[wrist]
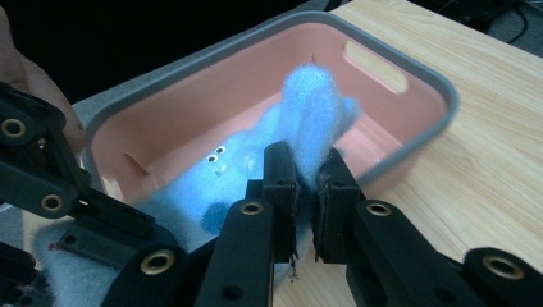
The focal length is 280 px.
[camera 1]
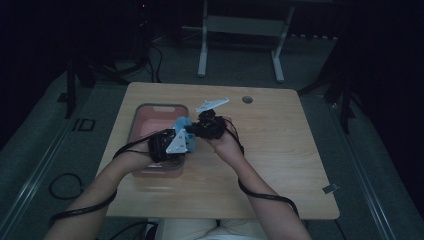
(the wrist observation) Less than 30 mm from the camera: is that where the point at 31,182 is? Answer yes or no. No.
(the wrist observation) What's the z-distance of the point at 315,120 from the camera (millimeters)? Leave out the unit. 86
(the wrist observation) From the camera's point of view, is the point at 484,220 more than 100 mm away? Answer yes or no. Yes.
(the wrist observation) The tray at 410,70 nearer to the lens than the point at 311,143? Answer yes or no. No.
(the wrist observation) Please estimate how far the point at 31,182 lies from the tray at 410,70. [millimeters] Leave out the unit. 254
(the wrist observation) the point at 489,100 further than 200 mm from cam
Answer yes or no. Yes.
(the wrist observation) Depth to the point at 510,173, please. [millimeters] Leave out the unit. 256
